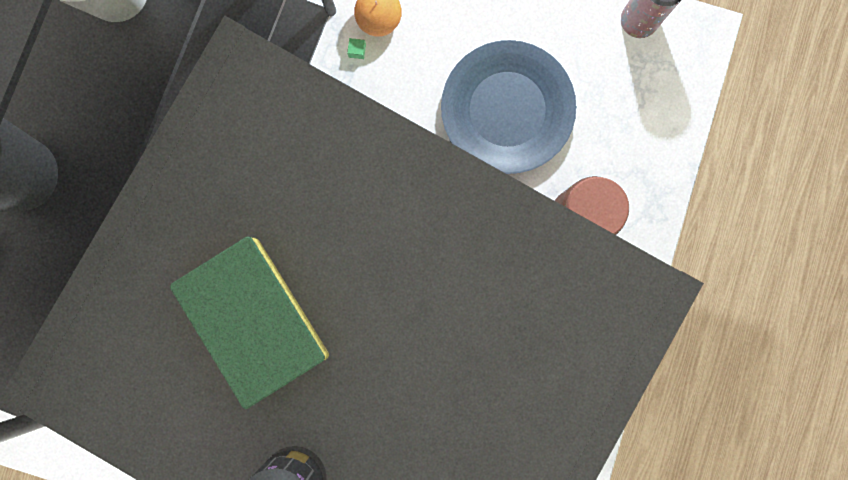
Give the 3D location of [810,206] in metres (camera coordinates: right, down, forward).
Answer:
(0.853, -0.074, 1.817)

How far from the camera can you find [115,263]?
0.580 m

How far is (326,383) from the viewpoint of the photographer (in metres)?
0.573

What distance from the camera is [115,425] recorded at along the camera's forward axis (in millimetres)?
573

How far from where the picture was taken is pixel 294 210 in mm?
581

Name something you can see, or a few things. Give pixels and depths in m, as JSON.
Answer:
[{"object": "sponge", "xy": [249, 321], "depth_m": 0.549}]

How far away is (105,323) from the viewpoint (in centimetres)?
57.8

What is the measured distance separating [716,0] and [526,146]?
3.281 ft

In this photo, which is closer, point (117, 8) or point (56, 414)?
point (56, 414)

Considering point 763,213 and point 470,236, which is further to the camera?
point 763,213

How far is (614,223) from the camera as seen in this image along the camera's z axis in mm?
963

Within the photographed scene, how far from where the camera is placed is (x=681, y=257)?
1814 millimetres

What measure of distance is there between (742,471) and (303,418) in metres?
1.488

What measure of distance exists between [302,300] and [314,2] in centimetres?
65.7

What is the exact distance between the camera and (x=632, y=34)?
1.101 meters

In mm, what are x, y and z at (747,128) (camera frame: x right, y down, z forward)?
(719, -248, 1829)

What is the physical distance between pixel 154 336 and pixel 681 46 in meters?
0.825

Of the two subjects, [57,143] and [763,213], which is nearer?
[57,143]
